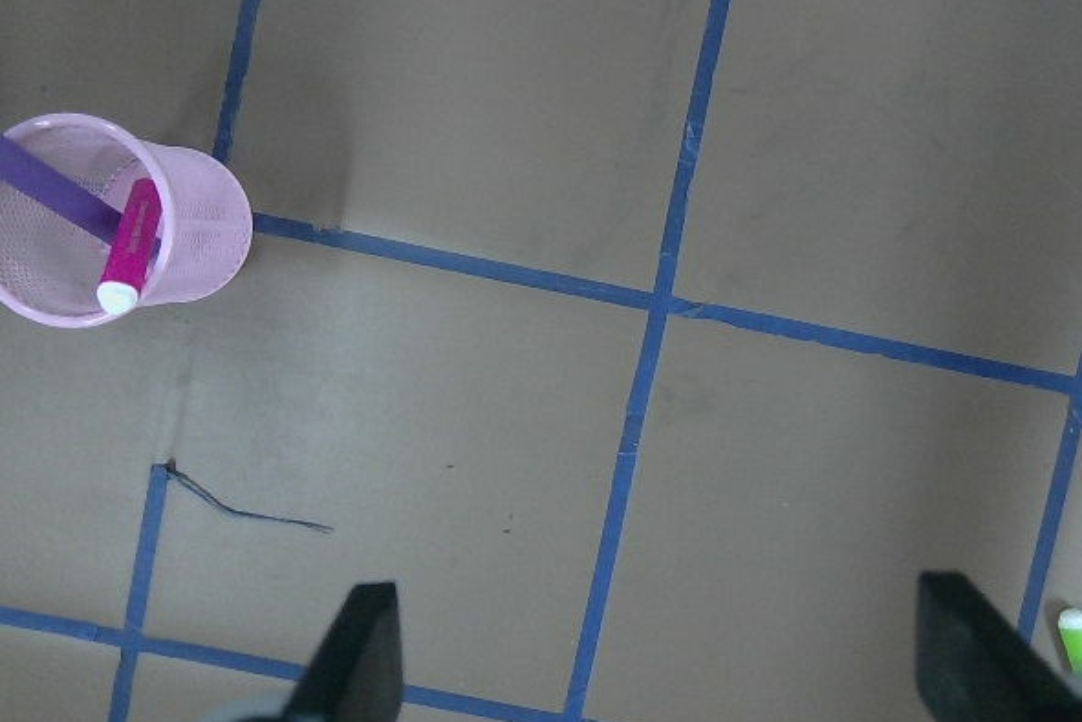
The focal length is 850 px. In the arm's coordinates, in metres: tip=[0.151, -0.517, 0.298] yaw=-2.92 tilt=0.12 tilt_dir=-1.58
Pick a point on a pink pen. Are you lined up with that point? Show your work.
Pink pen: at (123, 275)
Spot straight below the gripper: (602, 406)
Error right in the image ≈ -0.194 m
Error up in the image ≈ 0.070 m
Image right, in the arm's axes = (cos(yaw), sin(yaw)) = (cos(-2.92), sin(-2.92)) = (-0.976, -0.220)
Image up, in the arm's axes = (-sin(yaw), cos(yaw)) = (0.220, -0.976)
Move = error right × image right + error up × image up = -0.194 × (-0.976, -0.220) + 0.070 × (0.220, -0.976) = (0.205, -0.026) m
Target = tip + move = (0.151, -0.517) + (0.205, -0.026) = (0.356, -0.543) m
Distance to move = √(0.205² + (-0.026)²) = 0.207 m
Lined up (within 0.02 m)? 0.207 ≥ 0.02, so no
